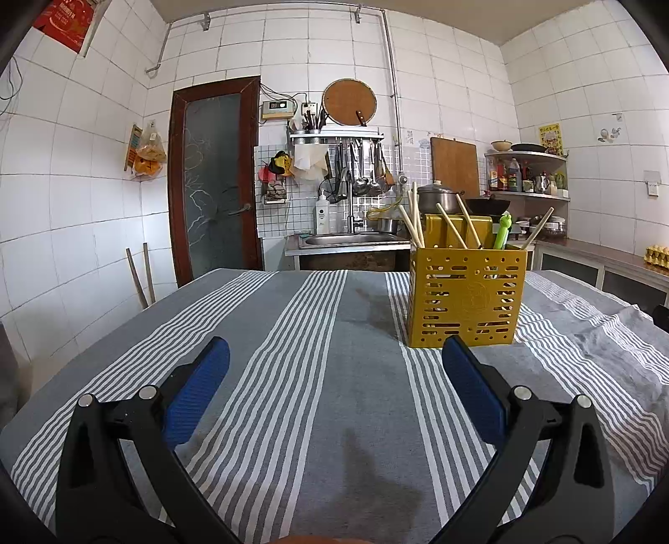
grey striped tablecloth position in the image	(317,359)
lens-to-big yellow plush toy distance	big yellow plush toy not visible
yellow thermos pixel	not in the image
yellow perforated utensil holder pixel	(465,297)
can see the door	1
